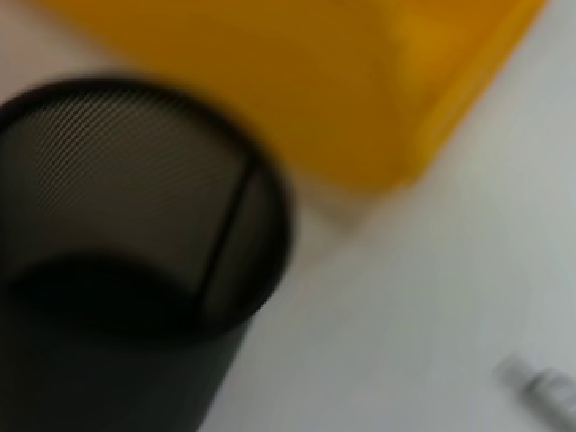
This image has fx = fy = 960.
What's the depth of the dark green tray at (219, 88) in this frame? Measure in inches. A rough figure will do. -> I can't answer that: there isn't a dark green tray in the photo.
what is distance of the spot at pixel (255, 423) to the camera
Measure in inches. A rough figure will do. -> About 13 inches.
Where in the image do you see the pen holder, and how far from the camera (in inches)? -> (116, 276), 13 inches
